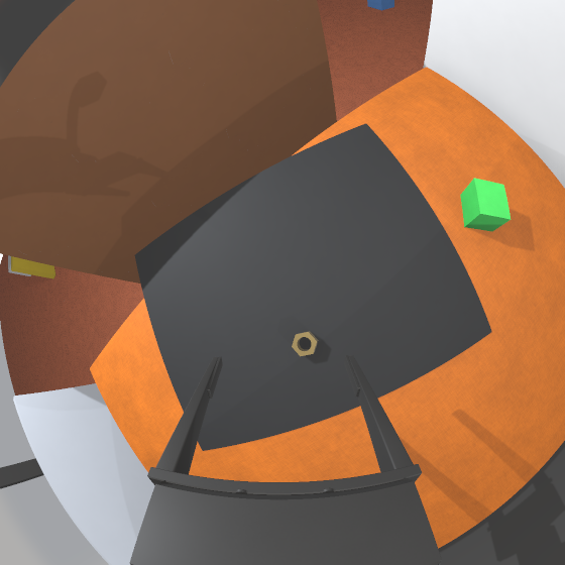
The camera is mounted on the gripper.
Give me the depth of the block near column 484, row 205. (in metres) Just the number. 0.207
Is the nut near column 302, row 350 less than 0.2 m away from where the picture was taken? no
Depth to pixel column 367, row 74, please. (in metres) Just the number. 1.187
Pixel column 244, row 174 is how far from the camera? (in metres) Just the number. 0.724
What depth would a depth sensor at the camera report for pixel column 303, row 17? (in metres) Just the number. 0.340
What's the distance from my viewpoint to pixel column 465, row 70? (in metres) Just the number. 0.232
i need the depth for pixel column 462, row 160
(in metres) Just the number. 0.261
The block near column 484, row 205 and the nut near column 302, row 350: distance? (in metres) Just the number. 0.273
